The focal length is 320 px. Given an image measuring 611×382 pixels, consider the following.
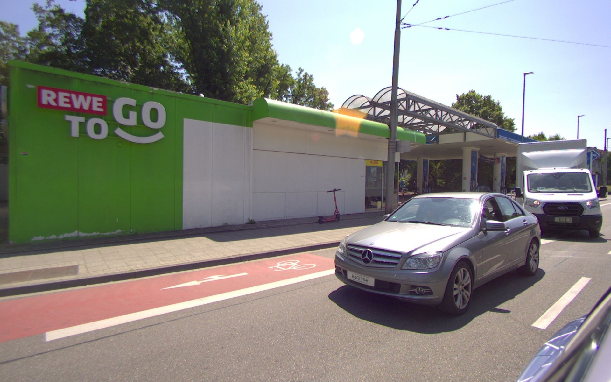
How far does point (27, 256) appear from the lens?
6.07m

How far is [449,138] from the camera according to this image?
25.9 metres

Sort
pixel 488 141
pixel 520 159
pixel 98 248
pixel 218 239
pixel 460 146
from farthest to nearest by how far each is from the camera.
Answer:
pixel 460 146, pixel 488 141, pixel 520 159, pixel 218 239, pixel 98 248

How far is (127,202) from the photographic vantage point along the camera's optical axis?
8104 mm

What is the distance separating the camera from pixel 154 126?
8.37 m

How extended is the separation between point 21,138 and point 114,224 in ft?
8.46

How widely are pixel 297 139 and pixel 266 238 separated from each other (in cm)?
467

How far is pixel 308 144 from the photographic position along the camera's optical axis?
12201 millimetres

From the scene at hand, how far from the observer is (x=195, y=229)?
8.93m

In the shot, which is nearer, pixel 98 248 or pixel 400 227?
pixel 400 227

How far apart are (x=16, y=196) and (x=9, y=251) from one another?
1192 millimetres

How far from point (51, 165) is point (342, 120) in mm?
8767

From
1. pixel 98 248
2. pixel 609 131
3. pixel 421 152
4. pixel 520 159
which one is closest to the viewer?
pixel 98 248

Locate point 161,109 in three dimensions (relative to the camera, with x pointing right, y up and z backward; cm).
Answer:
(-375, 201, -848)

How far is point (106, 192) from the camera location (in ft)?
25.6

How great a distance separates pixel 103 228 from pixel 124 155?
5.93ft

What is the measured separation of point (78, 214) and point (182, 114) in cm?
356

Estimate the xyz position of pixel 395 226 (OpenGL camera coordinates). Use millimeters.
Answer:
(1390, -559, -4650)

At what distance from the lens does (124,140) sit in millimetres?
8053

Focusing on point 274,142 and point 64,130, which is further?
point 274,142

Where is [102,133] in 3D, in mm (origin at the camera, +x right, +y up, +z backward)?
(-4806, 1255, -7622)

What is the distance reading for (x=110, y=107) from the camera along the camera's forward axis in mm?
7790

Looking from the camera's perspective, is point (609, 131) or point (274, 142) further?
point (609, 131)
